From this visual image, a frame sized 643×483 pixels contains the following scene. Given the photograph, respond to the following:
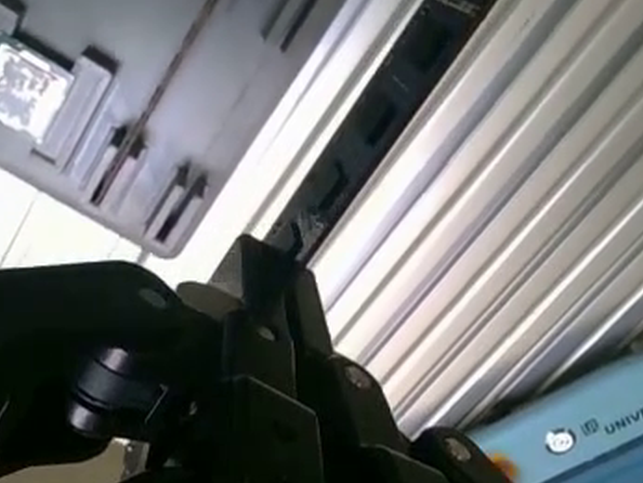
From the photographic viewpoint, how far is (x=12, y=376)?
3.43 inches

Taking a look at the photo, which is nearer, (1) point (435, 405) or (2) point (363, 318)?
(2) point (363, 318)

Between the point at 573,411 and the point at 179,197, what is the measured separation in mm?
244

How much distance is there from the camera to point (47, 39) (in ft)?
1.089

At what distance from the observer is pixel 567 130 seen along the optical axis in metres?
0.384

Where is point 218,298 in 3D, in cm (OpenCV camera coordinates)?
(-1.8, 1.0, 12.4)

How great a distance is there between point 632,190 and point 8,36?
315 mm

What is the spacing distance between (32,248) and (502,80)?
0.830ft

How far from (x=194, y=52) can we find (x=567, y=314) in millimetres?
250

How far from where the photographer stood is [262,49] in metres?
0.344

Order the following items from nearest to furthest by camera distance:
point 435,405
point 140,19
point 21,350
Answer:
1. point 21,350
2. point 140,19
3. point 435,405

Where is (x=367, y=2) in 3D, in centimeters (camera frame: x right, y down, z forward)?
(2.0, -10.8, 35.1)

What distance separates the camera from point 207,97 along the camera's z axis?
0.349 meters

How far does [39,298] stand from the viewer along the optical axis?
3.71 inches

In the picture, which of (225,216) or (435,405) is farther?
(435,405)

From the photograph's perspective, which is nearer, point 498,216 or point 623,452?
point 498,216

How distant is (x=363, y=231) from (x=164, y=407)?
296 mm

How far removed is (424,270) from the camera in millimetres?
407

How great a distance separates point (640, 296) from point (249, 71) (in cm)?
24.9

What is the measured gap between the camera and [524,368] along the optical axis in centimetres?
43.8

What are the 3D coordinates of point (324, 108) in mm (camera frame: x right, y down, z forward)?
(1, -64, 367)

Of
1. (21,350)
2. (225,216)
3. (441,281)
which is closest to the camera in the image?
(21,350)

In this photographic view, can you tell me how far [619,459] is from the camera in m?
0.429
